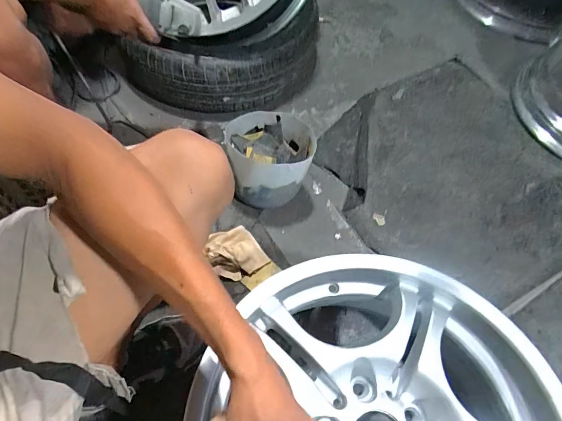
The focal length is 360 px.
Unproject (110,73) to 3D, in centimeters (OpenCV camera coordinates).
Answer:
(-46.6, -36.8, 97.0)

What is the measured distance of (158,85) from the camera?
0.94 meters

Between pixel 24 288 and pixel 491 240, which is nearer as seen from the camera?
pixel 24 288

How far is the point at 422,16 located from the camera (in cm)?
124.1

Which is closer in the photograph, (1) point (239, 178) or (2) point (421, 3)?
(1) point (239, 178)

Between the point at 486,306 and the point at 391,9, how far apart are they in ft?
3.36

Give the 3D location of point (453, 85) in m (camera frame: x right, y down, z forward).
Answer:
(0.459, -0.334, 1.060)

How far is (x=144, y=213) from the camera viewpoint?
0.927 ft

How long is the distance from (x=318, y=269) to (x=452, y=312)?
0.20 meters

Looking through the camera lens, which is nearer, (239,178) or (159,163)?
(159,163)

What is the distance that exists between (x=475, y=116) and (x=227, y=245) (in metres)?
0.72

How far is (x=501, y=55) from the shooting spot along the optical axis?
1169 mm

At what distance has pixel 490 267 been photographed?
0.79 m

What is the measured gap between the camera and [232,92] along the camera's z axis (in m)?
0.88

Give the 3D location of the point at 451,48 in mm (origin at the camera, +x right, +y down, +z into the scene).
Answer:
(490, -469, 1152)

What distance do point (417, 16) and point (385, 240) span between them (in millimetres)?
837

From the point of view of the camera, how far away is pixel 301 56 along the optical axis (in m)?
0.94

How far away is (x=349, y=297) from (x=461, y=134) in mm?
602

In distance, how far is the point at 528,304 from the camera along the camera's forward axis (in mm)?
736

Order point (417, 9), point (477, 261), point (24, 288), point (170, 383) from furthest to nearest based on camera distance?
1. point (417, 9)
2. point (477, 261)
3. point (170, 383)
4. point (24, 288)

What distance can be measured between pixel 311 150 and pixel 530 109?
684 millimetres

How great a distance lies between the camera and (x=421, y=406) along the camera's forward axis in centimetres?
45.7

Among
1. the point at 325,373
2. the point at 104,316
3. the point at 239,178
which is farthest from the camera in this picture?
the point at 239,178
